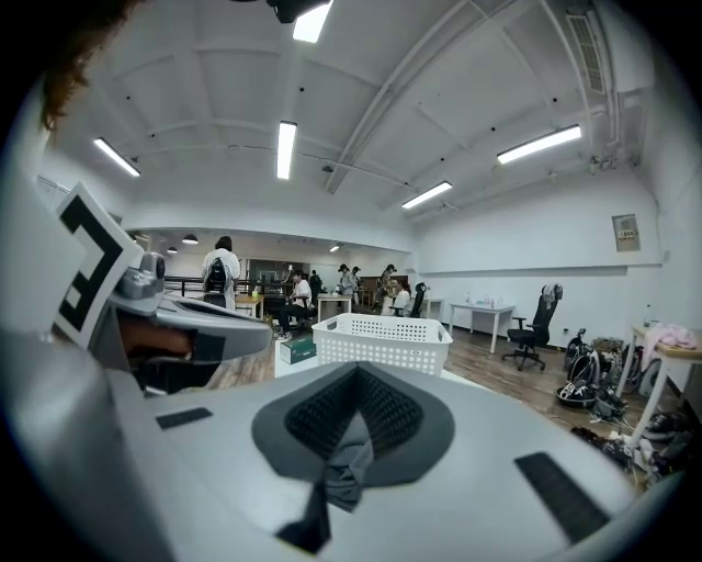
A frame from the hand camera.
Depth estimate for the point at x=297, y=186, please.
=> Roughly 3.598m.
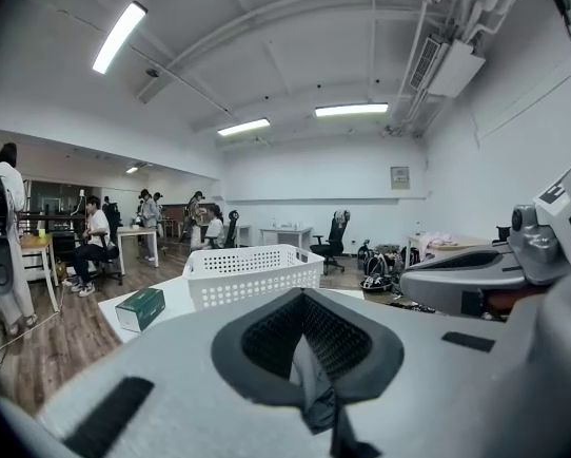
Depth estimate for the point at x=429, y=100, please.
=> Roughly 1.726m.
